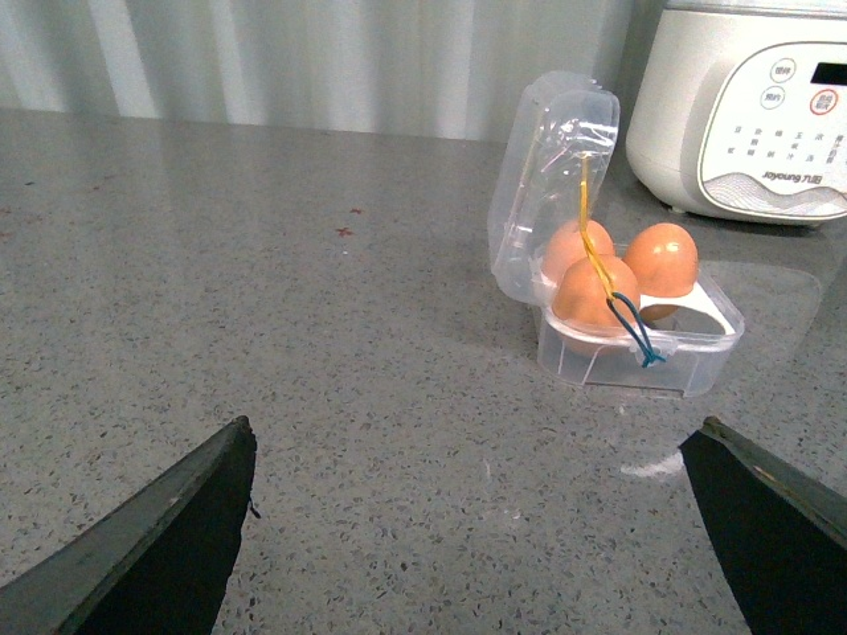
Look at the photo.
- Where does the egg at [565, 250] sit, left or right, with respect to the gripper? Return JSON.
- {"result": "right"}
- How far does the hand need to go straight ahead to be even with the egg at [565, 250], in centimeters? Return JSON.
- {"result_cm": 18.1}
